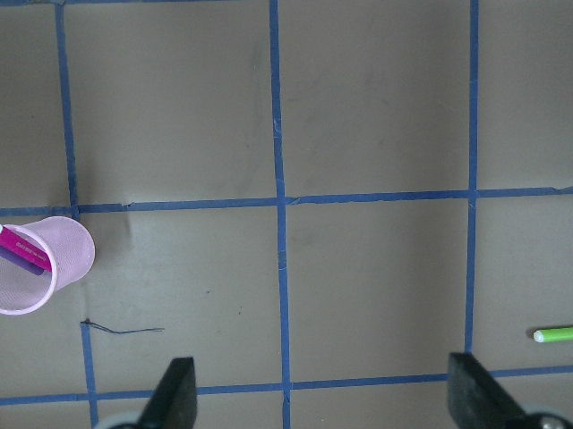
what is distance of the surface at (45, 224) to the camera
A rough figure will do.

45 cm

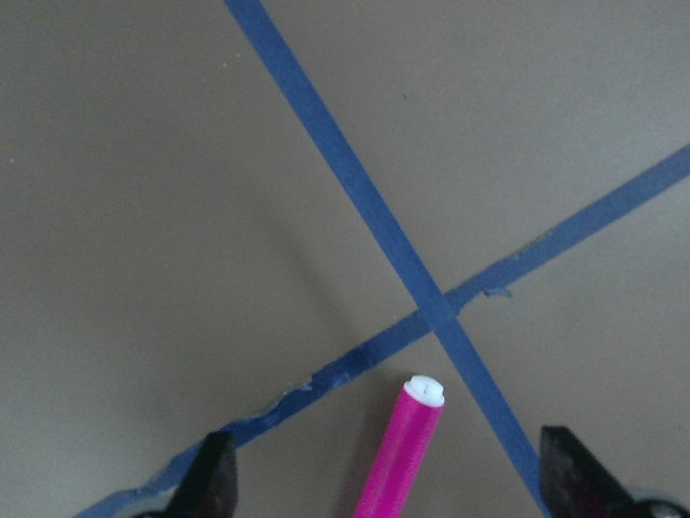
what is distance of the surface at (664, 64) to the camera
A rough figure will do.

17 cm

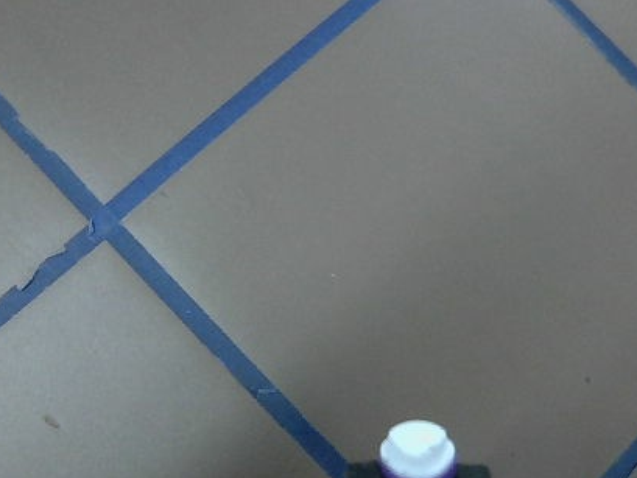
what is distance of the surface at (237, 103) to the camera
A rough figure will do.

35 cm

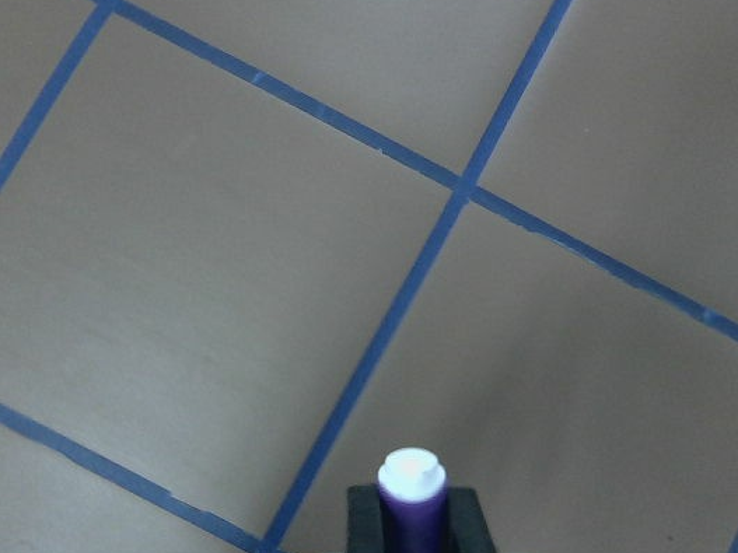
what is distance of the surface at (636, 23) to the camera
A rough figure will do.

41 cm

